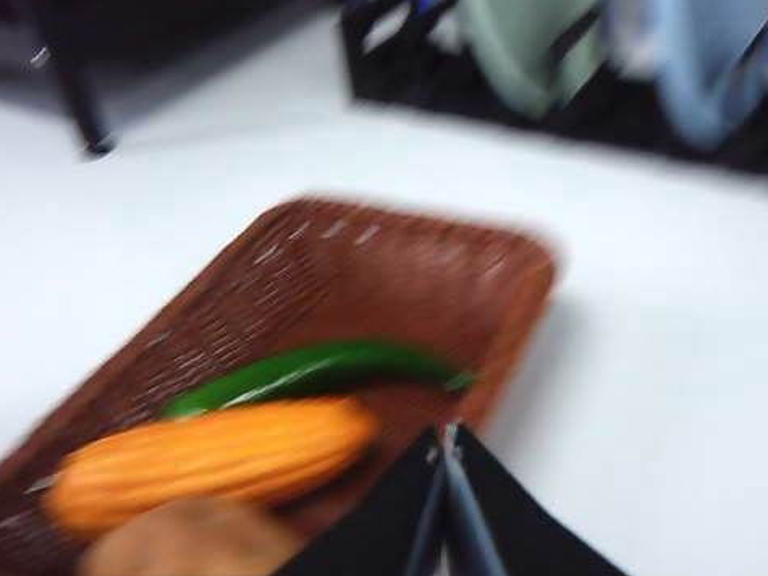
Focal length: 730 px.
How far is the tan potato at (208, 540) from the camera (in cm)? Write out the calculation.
Physical size ≈ 7.9 cm
Opposite edges: (93, 543), (300, 539)
Size in the image = √((300 − 93)² + (543 − 539)²) = 207 px
Distance from the camera = focal length × physical size / size in the image = 730 × 7.9 / 207 = 27.9 cm
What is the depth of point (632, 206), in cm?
54.6
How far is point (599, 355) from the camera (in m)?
0.43
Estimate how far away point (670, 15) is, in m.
0.47
